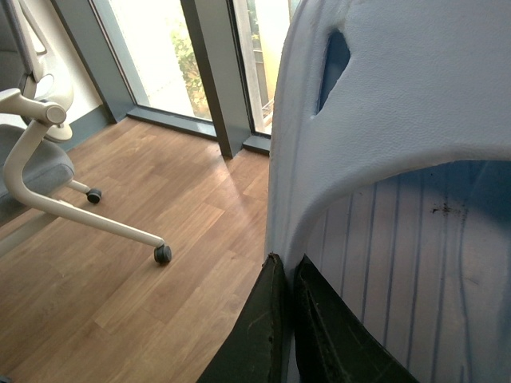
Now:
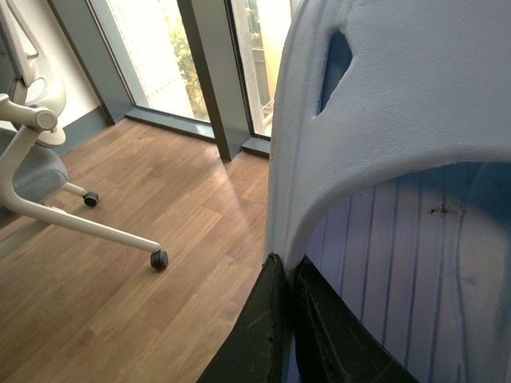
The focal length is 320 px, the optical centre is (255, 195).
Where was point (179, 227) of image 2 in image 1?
[181, 222]
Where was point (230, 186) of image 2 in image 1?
[231, 183]
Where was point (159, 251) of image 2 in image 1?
[162, 246]
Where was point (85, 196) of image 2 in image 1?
[88, 193]
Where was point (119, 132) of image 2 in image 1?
[121, 130]
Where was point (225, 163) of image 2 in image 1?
[226, 161]
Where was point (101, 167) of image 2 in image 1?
[103, 165]
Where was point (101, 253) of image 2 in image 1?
[104, 248]
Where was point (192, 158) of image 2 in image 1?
[194, 156]
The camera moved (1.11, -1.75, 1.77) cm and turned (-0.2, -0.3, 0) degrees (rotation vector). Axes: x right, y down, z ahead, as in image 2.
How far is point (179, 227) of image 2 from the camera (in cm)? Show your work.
In image 1: (181, 222)
Lens distortion: small
With the camera's turn undone = (181, 222) rotated by (0.2, 0.3, 0) degrees = (183, 221)
Disparity in y = 221 − 227 = -6 px, too small to triangulate
Depth ≈ 110.2 cm
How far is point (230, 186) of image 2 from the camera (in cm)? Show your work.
In image 1: (231, 183)
Lens distortion: small
With the camera's turn undone = (231, 183) rotated by (0.2, 0.3, 0) degrees = (233, 182)
Disparity in y = 182 − 186 = -4 px, too small to triangulate
Depth ≈ 122.0 cm
